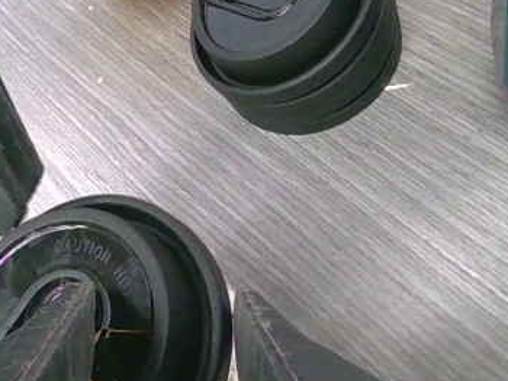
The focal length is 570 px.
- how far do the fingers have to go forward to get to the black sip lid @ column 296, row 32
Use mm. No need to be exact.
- Around 123 mm forward.
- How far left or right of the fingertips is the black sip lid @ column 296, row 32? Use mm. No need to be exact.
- It's 51 mm to the right.
